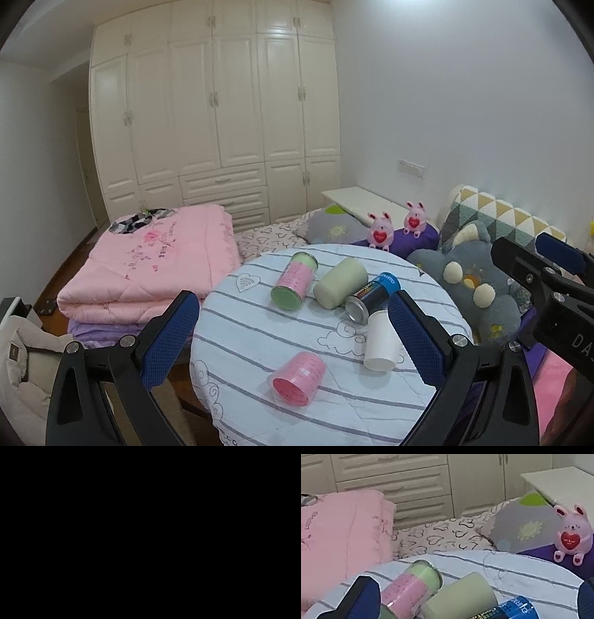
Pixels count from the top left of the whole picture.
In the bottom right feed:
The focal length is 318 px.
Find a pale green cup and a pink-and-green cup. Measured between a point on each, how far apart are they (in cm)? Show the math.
Pale green cup: pixel (459, 602), depth ≈ 45.5 cm
Pink-and-green cup: pixel (407, 595), depth ≈ 48.2 cm
Gap across the image ≈ 8.4 cm
Depth gap = 48.2 - 45.5 = 2.7 cm
Total distance = √(gap across the image² + depth gap²) = √(8.4² + 2.7²) = 8.8 cm
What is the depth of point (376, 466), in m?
2.041
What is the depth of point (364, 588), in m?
0.103
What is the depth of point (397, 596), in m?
0.470
